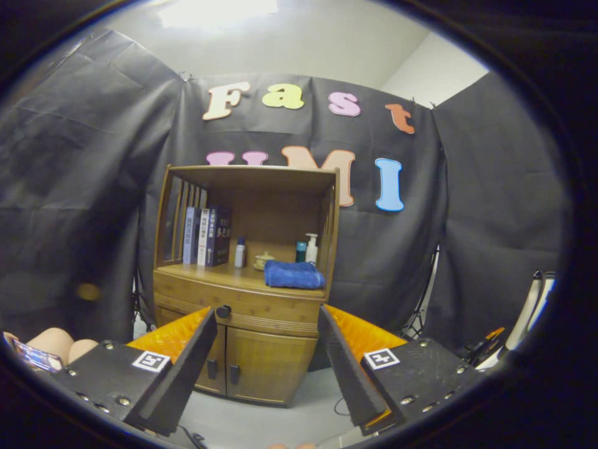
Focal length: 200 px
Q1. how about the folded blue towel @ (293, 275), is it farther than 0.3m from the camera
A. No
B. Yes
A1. B. Yes

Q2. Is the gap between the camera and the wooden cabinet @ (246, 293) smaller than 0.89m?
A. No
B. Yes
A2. B. Yes

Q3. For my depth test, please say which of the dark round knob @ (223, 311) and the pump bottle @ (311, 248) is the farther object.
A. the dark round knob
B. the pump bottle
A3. B. the pump bottle

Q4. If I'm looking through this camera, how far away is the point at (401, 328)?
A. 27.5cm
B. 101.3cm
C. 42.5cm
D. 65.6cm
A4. B. 101.3cm

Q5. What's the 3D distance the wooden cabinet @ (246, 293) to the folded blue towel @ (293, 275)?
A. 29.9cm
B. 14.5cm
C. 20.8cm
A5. B. 14.5cm

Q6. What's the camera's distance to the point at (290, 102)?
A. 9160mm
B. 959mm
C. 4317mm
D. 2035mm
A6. B. 959mm

